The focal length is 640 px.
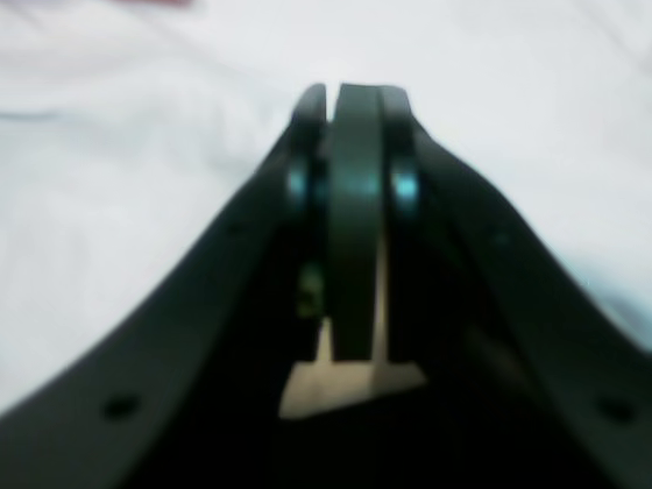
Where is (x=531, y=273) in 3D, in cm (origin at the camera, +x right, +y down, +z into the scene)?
(2.5, 0.3, 7.5)

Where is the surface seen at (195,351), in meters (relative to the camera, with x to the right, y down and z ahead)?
(-0.013, 0.011, 0.067)

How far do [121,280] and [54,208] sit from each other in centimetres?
3.2

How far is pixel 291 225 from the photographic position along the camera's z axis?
0.089 metres

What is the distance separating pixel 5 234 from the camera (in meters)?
0.202

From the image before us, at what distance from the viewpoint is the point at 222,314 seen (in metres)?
0.072

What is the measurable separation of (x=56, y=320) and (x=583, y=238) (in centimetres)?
15.4

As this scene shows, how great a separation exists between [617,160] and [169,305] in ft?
0.457

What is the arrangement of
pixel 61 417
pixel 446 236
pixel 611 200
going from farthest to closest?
1. pixel 611 200
2. pixel 446 236
3. pixel 61 417

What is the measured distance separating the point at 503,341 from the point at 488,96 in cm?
12.1

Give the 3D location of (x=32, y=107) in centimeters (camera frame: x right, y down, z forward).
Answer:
(-9.2, -4.3, 20.3)

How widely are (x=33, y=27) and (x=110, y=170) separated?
0.055m

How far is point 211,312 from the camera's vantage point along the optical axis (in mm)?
72

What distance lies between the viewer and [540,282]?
0.074 m

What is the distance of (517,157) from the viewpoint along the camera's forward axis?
173 millimetres

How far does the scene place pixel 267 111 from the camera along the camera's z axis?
0.189 metres

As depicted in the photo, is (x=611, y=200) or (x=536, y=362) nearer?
(x=536, y=362)

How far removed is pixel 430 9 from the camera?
0.179 meters

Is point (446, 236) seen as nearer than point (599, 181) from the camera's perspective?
Yes

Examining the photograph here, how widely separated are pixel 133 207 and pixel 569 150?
0.128 meters

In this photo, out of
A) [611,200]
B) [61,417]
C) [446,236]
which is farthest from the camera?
[611,200]

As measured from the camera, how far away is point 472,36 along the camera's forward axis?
17.7 cm

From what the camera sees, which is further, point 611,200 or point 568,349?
point 611,200
